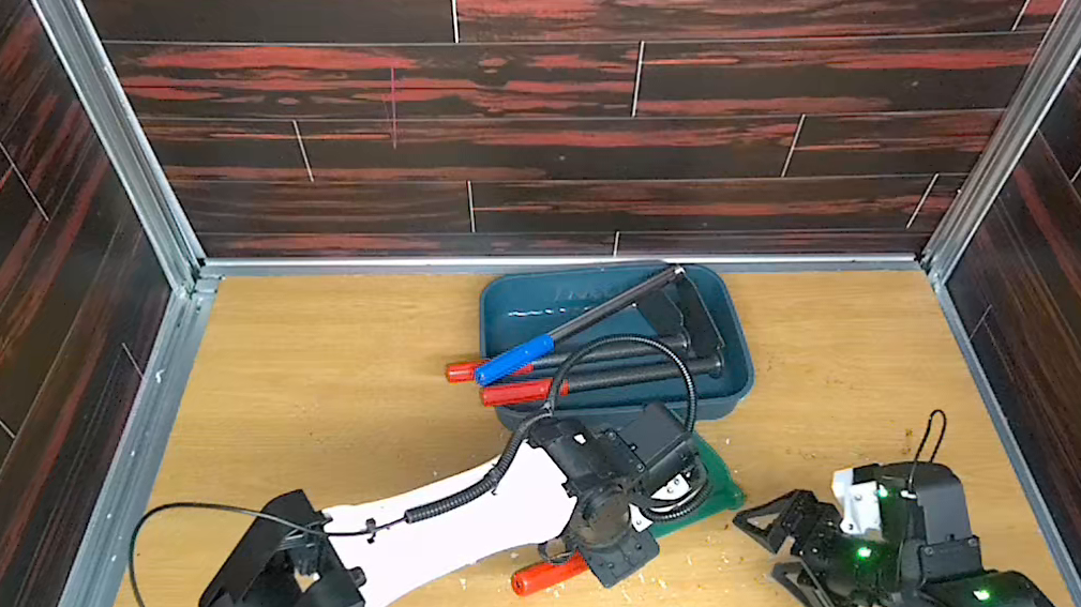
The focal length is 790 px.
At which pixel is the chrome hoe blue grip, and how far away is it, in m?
(520, 358), 0.978 m
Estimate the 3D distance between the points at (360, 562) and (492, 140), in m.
0.733
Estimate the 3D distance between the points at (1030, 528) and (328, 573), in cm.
87.4
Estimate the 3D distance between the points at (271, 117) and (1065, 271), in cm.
102.6
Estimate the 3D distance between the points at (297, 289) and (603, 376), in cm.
52.2
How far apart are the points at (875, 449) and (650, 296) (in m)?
0.354
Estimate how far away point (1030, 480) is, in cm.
104.5
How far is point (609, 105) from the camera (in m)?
1.030
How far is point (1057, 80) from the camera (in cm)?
98.4
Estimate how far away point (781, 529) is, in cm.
73.1
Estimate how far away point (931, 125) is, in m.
1.064
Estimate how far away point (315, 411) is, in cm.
106.9
